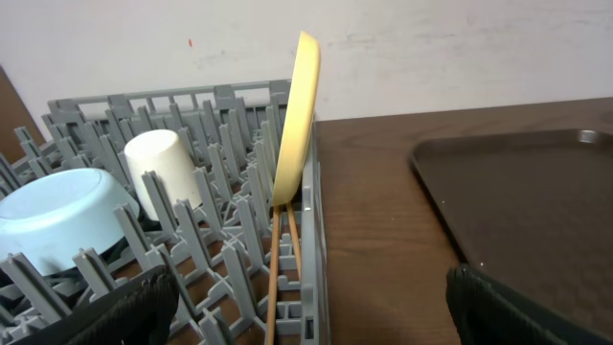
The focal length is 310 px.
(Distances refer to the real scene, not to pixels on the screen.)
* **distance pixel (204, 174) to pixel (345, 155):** 25 cm
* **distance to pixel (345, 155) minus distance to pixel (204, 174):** 18 cm
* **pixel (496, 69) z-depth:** 57 cm
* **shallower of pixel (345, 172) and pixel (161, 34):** pixel (345, 172)
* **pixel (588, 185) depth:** 37 cm
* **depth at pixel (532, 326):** 6 cm
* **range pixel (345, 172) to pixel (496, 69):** 37 cm
